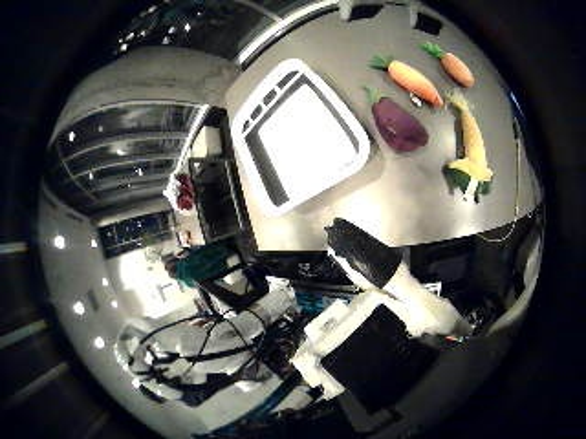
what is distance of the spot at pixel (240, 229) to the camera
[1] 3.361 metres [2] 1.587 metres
2
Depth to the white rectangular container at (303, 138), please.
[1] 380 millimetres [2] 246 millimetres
1
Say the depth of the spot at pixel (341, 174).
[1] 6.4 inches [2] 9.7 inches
2
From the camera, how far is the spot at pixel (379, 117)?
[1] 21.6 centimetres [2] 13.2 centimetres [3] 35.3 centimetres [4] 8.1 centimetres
1
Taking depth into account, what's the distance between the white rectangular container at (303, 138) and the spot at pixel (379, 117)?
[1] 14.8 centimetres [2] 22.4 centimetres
2
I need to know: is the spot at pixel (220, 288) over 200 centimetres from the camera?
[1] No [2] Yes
1
